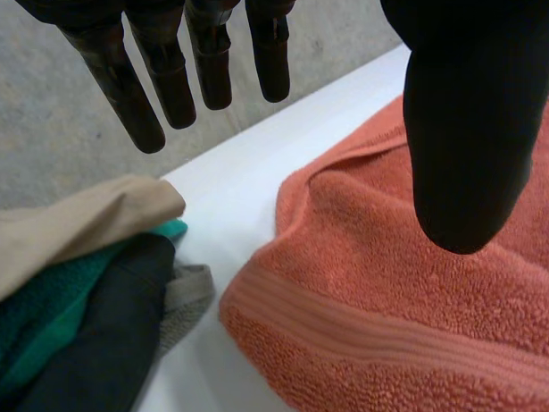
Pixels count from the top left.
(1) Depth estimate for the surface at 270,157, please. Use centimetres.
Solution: Around 45.8 cm
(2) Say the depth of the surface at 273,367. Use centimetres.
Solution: Around 18.2 cm
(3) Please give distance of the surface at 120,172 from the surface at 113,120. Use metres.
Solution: Around 0.080 m
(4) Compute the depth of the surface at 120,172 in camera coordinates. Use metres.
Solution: Around 0.546 m
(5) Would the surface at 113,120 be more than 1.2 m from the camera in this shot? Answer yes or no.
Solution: No
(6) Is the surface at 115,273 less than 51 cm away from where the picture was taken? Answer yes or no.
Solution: Yes
